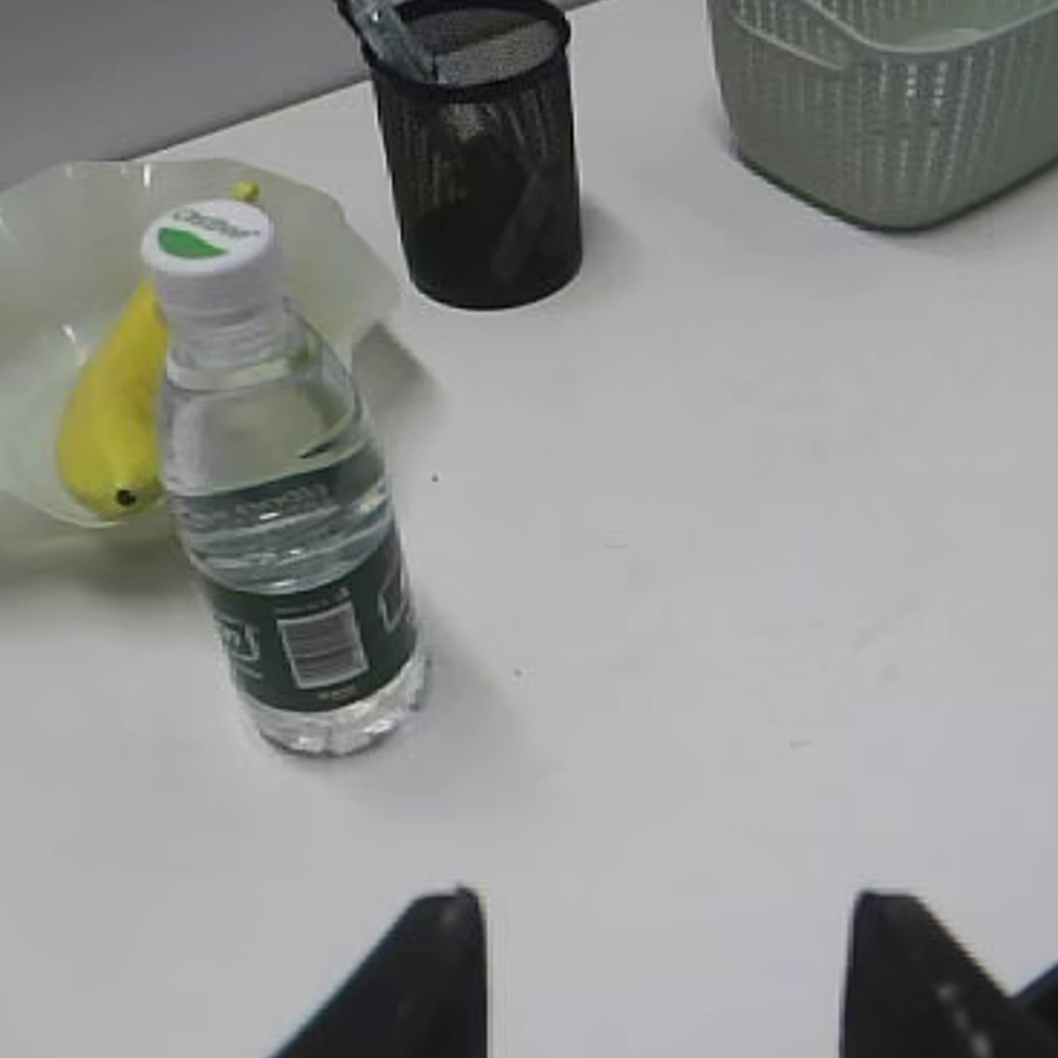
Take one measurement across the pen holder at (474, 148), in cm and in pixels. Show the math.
Actual size ≈ 7.4 cm
Edges: (387, 154), (571, 143)
Size in the image = sqrt((571 - 387)^2 + (154 - 143)^2) = 184 px
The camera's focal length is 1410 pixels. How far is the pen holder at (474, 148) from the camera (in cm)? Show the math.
Depth = focal length * actual size / size in the image = 1410 * 7.4 / 184 = 56.7 cm
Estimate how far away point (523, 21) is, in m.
0.58
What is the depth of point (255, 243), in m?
0.33
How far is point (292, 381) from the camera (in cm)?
34.7
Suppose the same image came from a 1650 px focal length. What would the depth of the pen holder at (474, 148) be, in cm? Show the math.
Depth = focal length * actual size / size in the image = 1650 * 7.4 / 184 = 66.4 cm
